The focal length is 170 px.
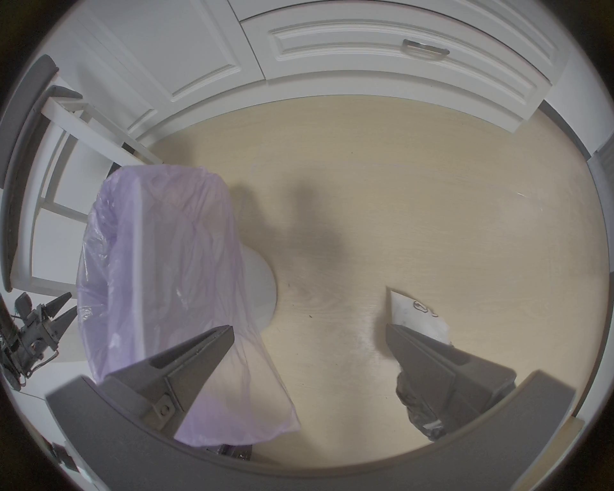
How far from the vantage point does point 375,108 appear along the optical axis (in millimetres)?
333

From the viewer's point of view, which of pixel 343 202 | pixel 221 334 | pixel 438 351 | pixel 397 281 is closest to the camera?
pixel 438 351

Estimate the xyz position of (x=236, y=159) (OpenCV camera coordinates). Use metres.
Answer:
(-0.183, -0.227, 0.381)

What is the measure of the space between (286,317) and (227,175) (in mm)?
358

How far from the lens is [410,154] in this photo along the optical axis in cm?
29.1

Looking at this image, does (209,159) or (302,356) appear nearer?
(302,356)

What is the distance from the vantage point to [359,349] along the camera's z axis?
242mm

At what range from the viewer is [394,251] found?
10.37 inches

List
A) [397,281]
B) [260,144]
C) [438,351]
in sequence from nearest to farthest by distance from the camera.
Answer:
[438,351] < [397,281] < [260,144]

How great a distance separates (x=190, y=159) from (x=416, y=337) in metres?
0.652

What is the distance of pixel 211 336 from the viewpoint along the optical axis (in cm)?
7.1

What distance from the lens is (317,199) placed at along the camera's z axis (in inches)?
12.27

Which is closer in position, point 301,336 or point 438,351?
point 438,351

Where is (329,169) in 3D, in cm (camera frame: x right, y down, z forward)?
(4.7, -15.7, 32.0)

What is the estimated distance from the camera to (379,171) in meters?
0.297

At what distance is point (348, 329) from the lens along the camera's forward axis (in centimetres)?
25.4

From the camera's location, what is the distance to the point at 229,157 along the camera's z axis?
0.389 meters

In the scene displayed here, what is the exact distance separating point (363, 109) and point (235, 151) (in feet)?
1.162

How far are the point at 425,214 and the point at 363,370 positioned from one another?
0.974ft

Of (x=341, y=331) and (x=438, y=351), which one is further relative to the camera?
(x=341, y=331)

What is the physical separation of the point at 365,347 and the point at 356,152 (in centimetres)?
37.5

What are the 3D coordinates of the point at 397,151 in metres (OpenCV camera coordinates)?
(0.195, -0.203, 0.297)

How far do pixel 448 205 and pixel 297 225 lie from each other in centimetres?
29.8
